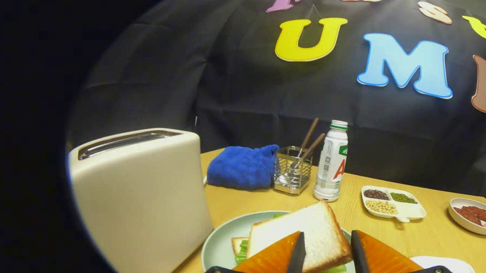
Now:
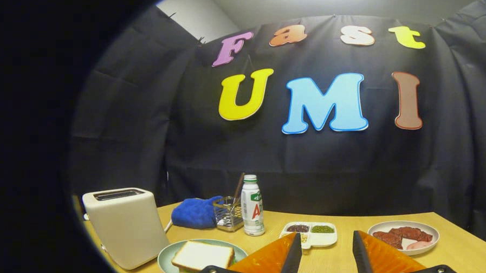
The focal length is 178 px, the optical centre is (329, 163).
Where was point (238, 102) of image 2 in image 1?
[301, 44]
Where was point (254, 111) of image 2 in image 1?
[323, 54]
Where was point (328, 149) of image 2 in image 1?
[409, 110]
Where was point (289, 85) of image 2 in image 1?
[366, 37]
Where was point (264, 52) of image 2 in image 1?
[333, 4]
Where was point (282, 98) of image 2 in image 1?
[356, 49]
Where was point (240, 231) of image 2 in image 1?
[305, 194]
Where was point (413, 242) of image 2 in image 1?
[484, 223]
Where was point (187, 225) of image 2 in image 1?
[230, 184]
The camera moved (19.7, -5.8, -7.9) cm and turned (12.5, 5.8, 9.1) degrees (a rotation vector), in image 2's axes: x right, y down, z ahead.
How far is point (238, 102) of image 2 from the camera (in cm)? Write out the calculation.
Same point in image 1: (301, 44)
Lens distortion: too large to triangulate
Depth by eye ≈ 74.2 cm
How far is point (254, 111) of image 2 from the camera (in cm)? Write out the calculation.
Same point in image 1: (323, 54)
Lens distortion: too large to triangulate
Depth by eye ≈ 73.4 cm
